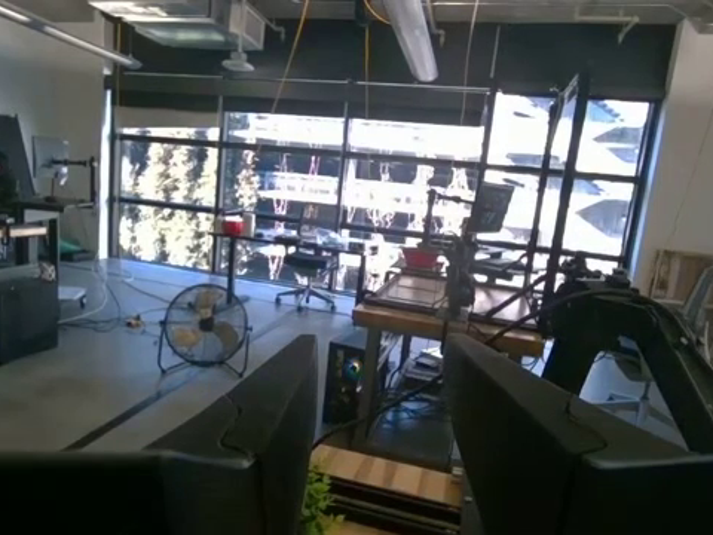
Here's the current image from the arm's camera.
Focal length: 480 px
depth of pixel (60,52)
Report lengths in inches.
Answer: 182.2 inches.
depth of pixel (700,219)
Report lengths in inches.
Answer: 157.7 inches.
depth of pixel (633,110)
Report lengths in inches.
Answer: 166.7 inches.
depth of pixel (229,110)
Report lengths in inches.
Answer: 192.8 inches.
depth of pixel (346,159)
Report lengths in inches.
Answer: 184.2 inches.
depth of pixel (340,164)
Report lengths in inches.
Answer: 185.0 inches.
